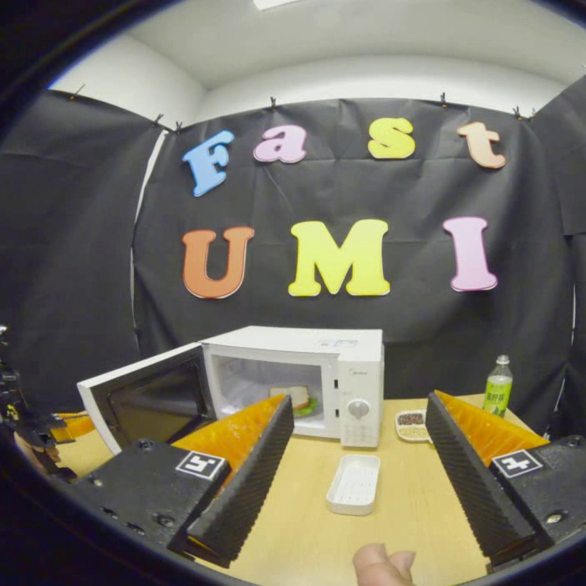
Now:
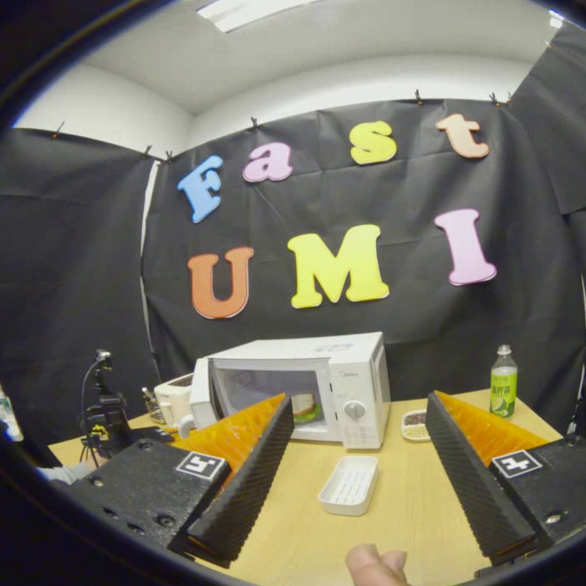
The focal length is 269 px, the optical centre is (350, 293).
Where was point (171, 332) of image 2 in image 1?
[157, 308]
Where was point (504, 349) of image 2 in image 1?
[503, 359]
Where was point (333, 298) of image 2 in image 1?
[333, 289]
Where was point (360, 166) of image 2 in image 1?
[376, 160]
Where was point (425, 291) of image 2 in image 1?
[424, 293]
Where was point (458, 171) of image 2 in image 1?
[472, 179]
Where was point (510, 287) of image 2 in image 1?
[507, 299]
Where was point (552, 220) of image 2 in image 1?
[554, 239]
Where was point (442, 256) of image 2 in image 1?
[446, 260]
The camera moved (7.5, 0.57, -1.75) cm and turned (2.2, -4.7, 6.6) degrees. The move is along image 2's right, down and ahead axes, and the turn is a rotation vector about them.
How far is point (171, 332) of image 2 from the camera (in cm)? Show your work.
Match in image 1: (157, 308)
Lens distortion: too large to triangulate
Estimated depth ≈ 95.4 cm
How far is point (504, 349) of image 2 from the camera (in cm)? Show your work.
Match in image 1: (503, 359)
Lens distortion: too large to triangulate
Estimated depth ≈ 51.1 cm
